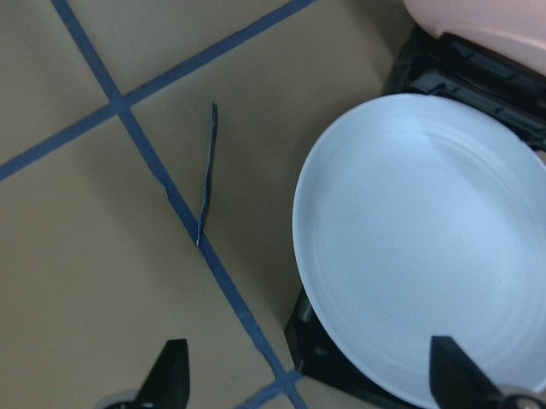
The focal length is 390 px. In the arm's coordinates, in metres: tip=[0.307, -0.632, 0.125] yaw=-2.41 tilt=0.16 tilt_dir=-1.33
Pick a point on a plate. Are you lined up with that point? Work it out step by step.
Plate: at (420, 215)
Where the gripper would land: (279, 291)
Offset right in the picture ≈ 0.102 m
Offset up in the picture ≈ 0.054 m
Picture right, in the arm's axes = (cos(yaw), sin(yaw)) = (cos(-2.41), sin(-2.41)) = (-0.744, -0.668)
Picture up, in the arm's axes = (-sin(yaw), cos(yaw)) = (0.668, -0.744)
Move = offset right · picture right + offset up · picture up = 0.102 · (-0.744, -0.668) + 0.054 · (0.668, -0.744) = (-0.040, -0.108) m
New position = tip + move = (0.307, -0.632) + (-0.040, -0.108) = (0.267, -0.740) m
Length of the move = √((-0.040)² + (-0.108)²) = 0.115 m
Lined up (within 0.02 m)? 0.115 ≥ 0.02, so no
